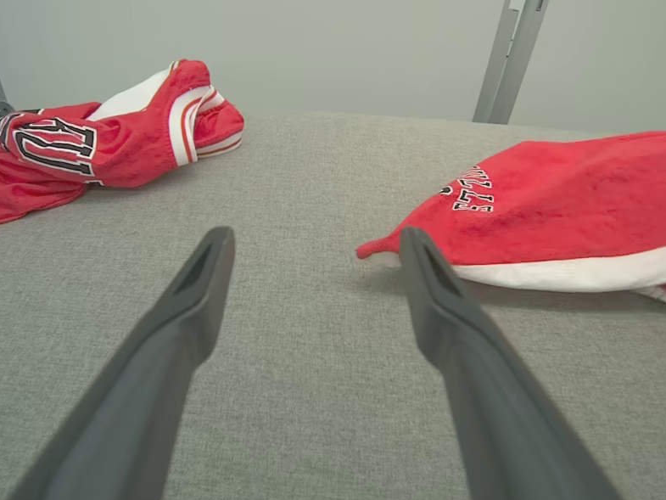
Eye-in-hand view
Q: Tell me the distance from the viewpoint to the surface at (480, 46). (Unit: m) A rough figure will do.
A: 0.74 m.
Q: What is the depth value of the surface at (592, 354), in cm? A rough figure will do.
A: 25 cm.
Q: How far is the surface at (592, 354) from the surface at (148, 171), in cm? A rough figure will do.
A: 33 cm.
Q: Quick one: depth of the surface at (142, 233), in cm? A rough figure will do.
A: 29 cm.
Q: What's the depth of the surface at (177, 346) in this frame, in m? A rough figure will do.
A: 0.07 m.
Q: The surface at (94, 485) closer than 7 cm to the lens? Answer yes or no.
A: Yes.
